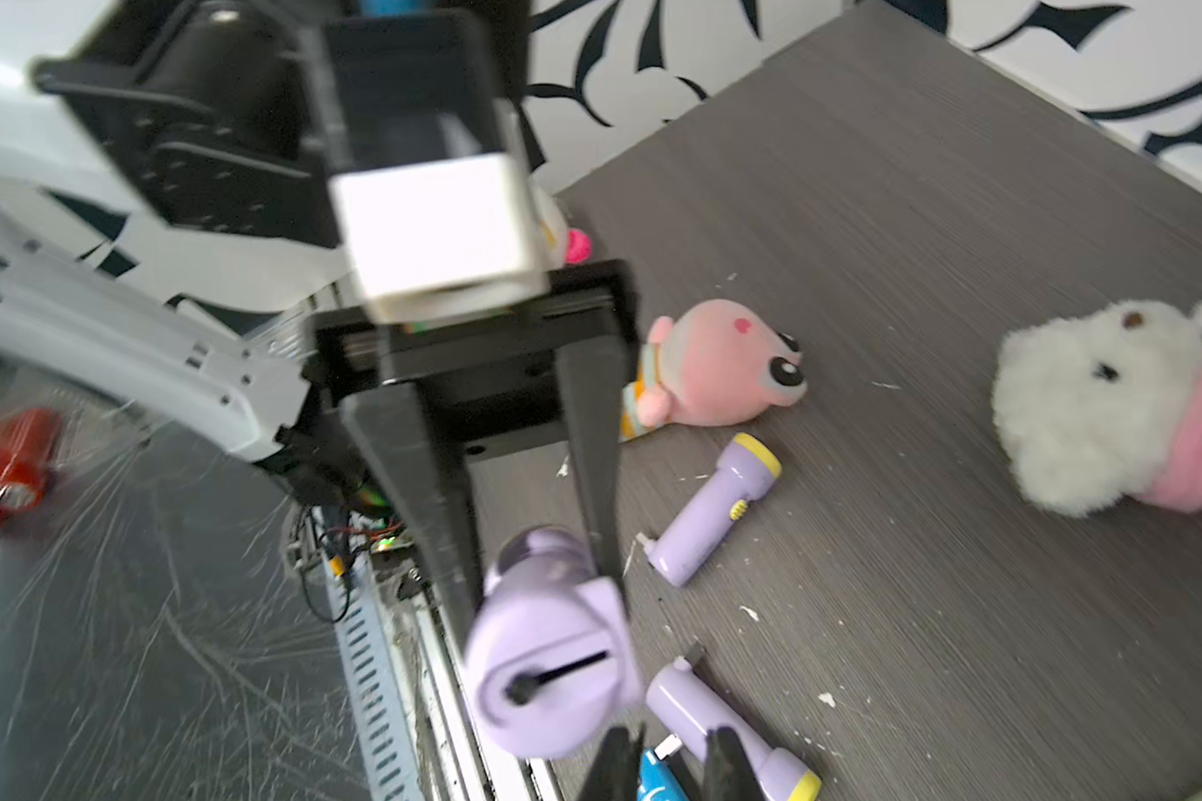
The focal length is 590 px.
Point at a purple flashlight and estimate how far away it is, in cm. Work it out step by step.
Location: (746, 471)
Opposite edges: (655, 568), (767, 448)
Apparent size = sqrt((767 - 655)**2 + (568 - 448)**2) = 164 px
True size ~ 12.0 cm
Distance from the camera = focal length * true size / apparent size = 590 * 12.0 / 164 = 43.2 cm
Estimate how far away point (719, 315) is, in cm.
45.9
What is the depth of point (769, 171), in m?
0.653
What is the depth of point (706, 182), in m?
0.665
